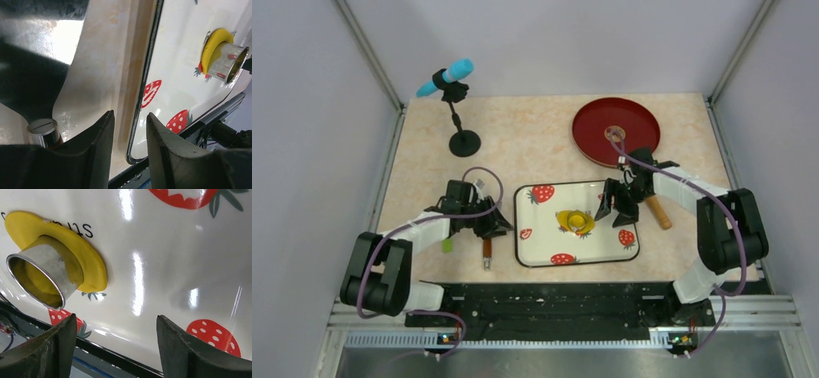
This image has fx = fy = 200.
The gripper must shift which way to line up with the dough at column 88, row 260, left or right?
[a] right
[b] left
[b]
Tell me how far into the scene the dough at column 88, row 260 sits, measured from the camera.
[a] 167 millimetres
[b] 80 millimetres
[a]
